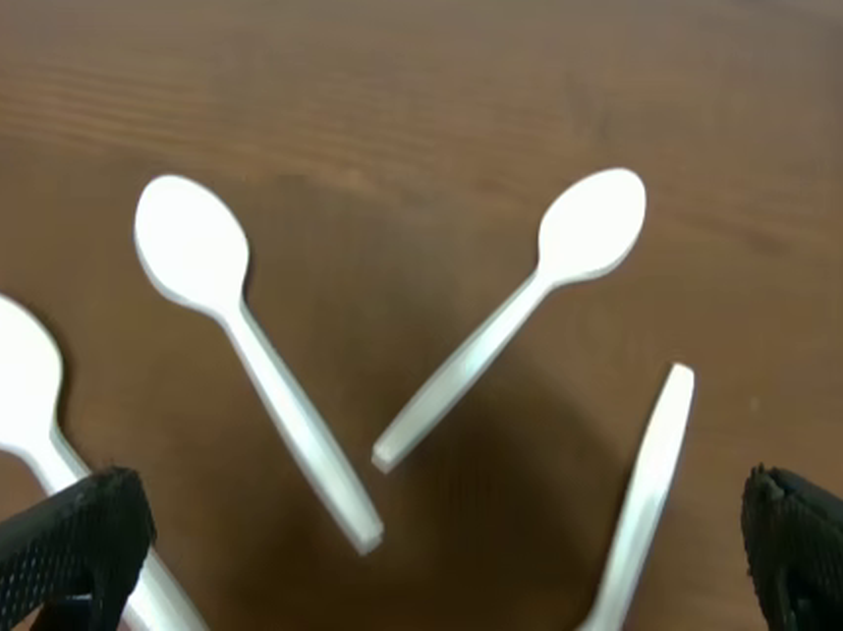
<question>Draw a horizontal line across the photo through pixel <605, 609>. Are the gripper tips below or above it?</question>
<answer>above</answer>
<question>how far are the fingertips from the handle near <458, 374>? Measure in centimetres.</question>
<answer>roughly 14.2 centimetres</answer>
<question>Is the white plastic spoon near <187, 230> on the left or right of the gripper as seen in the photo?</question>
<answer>left</answer>
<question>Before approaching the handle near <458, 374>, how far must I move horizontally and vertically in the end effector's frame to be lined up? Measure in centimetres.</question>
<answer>right by 0.7 centimetres, then down by 6.4 centimetres</answer>
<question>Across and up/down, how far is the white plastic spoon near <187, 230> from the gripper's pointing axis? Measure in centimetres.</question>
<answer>left by 10.0 centimetres, then down by 2.3 centimetres</answer>
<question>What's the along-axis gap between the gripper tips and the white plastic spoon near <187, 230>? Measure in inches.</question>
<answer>roughly 6.5 inches</answer>
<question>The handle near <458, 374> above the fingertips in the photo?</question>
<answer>yes</answer>
